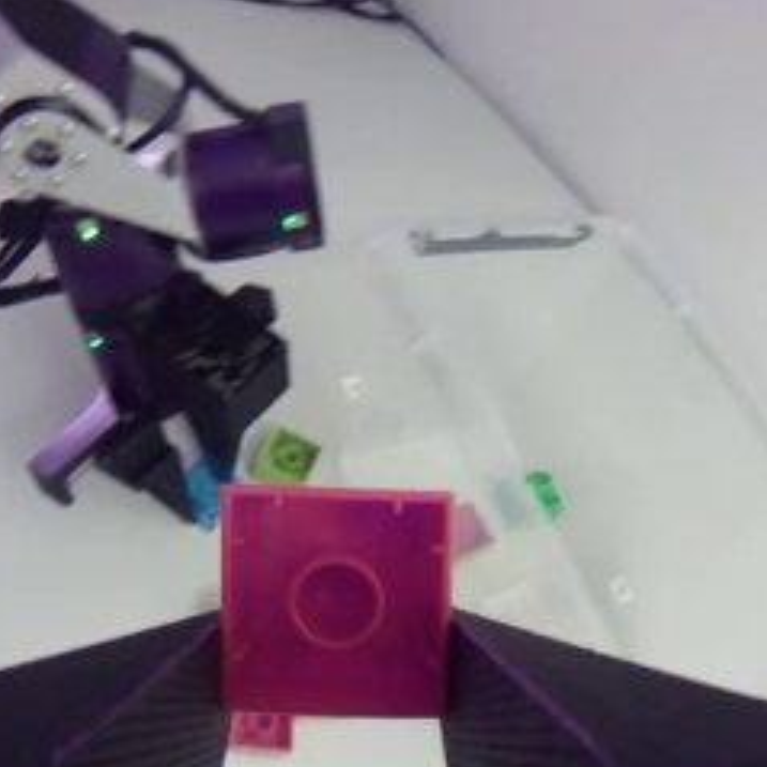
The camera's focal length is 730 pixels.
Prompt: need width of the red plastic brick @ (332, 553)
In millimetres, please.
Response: 30 millimetres.

